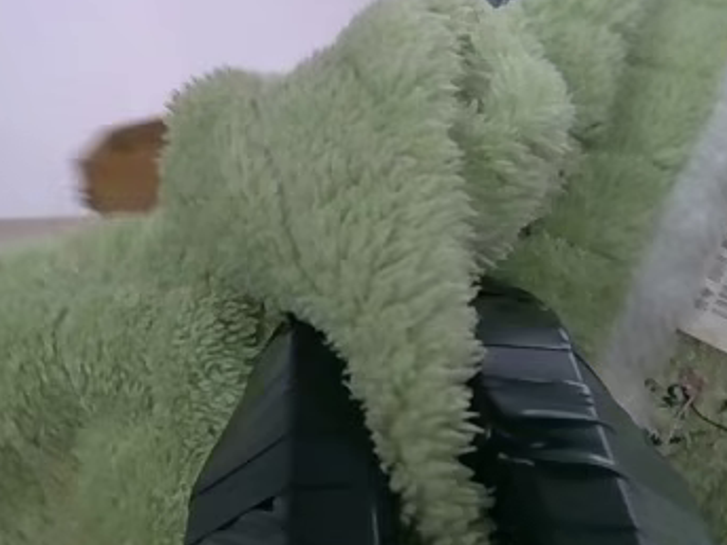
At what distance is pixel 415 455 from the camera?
2.51 inches

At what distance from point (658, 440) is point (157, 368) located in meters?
0.055

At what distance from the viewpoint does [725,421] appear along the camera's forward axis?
92 millimetres

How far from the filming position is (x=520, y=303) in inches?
3.07

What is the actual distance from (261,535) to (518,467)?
0.019m

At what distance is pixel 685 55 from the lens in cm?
9.8

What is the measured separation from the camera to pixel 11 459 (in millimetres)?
99

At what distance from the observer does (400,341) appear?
67mm

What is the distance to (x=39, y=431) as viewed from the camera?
9.8cm

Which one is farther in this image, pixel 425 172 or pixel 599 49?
pixel 599 49

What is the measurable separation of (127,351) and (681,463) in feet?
0.205

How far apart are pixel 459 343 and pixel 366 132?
0.95 inches

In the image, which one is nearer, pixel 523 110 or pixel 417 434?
pixel 417 434

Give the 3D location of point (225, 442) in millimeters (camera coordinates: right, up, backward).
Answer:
(-11, -13, -66)

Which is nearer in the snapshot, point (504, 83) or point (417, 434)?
point (417, 434)

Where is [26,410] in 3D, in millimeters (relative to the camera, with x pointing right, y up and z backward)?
(-40, -17, -98)

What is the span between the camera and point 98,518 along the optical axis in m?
0.094

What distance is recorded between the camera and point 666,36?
0.324 feet

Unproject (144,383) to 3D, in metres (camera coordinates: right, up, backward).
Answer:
(-0.025, -0.013, -0.094)

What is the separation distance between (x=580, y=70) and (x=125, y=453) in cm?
6.7
